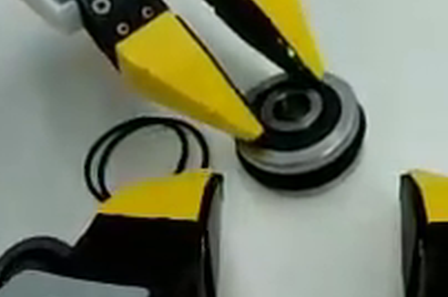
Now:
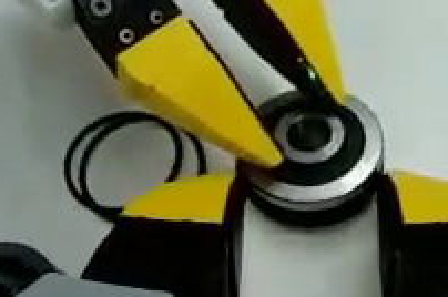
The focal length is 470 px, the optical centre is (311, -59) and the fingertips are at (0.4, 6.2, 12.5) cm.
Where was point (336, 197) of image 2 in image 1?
[317, 160]
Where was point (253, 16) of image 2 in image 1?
[237, 7]
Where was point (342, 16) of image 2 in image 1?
[322, 8]
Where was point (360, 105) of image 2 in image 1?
[338, 81]
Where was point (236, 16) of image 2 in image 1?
[224, 11]
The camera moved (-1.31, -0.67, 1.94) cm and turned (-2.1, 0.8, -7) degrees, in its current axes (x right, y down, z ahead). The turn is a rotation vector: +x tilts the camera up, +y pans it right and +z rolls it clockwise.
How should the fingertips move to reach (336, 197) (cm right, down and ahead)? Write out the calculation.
In image 1: (317, 160)
Lens distortion: too large to triangulate
Depth by eye ≈ 10.9 cm
Right of the camera ≈ 0.7 cm
Down from the camera ≈ 6.6 cm
From the fingertips = (right, down, depth) - fingertips = (0.7, 6.6, 10.9) - (0.4, 6.2, 12.5) = (0.3, 0.4, -1.6) cm
Between the fingers? yes
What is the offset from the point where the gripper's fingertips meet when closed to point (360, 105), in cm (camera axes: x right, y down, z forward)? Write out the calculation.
In image 1: (338, 81)
Lens distortion: small
With the camera's turn undone = (338, 81) rotated by (2.1, -0.8, 7) degrees = (315, 64)
Parallax in x = 315 - 360 = -45 px
Pixels from centre = 315 - 311 = 4 px
Depth = (focal length * move right - pixels from centre * move ahead) / parallax = (470 * (-1.31) - 4 * 1.94) / (-45) = (-615.7 - 7.76) / (-45) = -623.46 / (-45) = 13.9 cm
Right of the camera ≈ 1.5 cm
Down from the camera ≈ 5.1 cm
From the fingertips = (right, down, depth) - fingertips = (1.5, 5.1, 13.9) - (0.4, 6.2, 12.5) = (1.1, -1.1, 1.4) cm
Between the fingers? maybe
